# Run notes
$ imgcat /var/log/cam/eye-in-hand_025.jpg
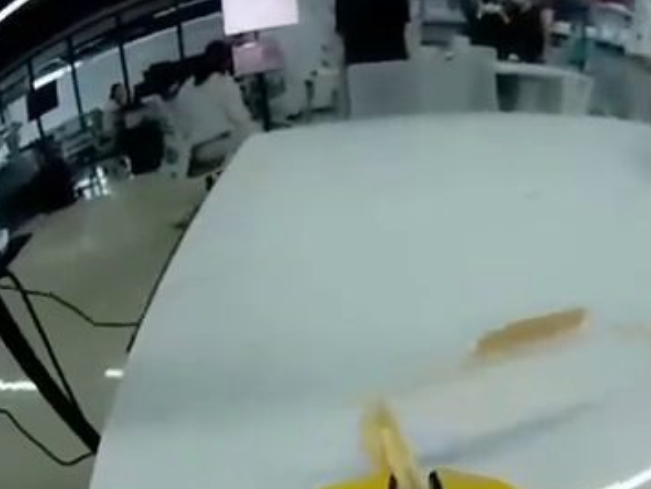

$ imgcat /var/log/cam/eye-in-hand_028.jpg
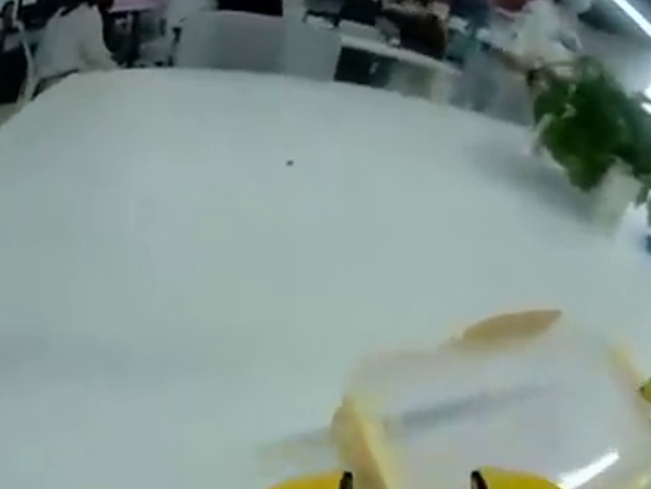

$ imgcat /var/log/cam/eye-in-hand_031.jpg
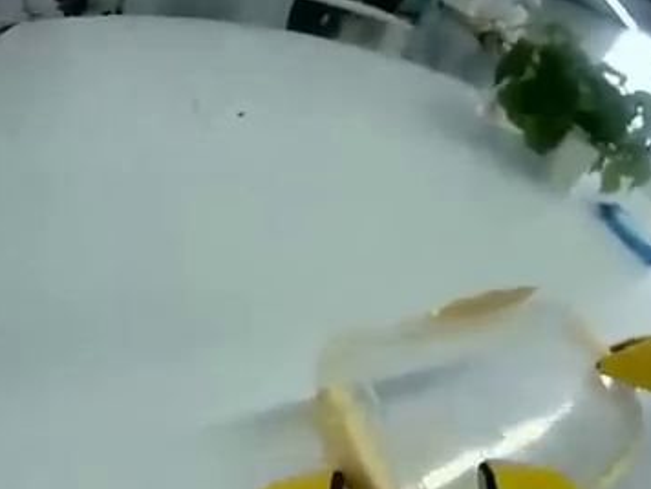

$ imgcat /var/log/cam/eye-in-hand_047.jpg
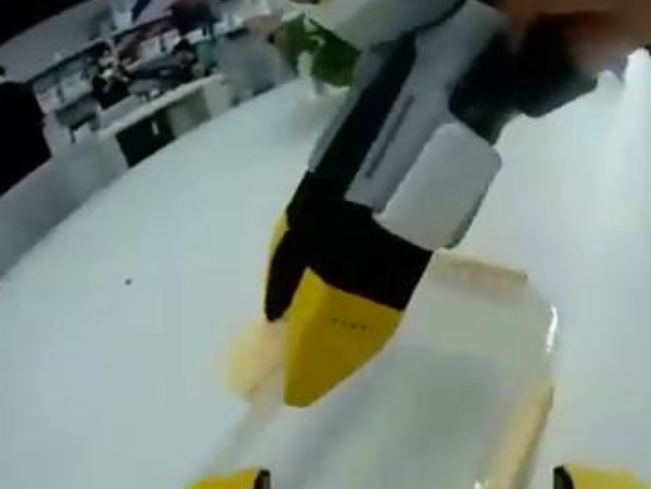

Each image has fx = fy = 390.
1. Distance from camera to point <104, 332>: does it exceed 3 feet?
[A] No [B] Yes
A
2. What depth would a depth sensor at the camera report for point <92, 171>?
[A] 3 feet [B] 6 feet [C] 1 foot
A
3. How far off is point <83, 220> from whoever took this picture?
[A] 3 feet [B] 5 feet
A
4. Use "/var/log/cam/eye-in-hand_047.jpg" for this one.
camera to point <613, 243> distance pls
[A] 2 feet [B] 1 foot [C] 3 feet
B
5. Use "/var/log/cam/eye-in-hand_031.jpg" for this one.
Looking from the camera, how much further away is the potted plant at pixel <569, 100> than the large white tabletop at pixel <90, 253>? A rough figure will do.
1 foot
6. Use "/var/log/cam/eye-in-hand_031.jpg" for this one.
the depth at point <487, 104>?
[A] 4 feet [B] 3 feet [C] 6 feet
B
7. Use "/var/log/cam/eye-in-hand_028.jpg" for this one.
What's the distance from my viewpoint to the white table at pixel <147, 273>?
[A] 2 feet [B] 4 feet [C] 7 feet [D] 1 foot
D
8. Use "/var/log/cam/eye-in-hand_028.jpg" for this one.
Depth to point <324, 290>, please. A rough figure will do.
1 foot
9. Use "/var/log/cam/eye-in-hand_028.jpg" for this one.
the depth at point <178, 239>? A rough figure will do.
1 foot
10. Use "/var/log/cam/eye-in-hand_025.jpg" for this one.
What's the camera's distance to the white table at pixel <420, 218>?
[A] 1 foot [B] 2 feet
B
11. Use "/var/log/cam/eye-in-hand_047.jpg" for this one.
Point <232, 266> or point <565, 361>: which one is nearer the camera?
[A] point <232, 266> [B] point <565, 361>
B
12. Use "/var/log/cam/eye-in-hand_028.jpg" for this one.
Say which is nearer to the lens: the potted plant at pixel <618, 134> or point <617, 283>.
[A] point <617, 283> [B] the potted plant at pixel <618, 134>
A
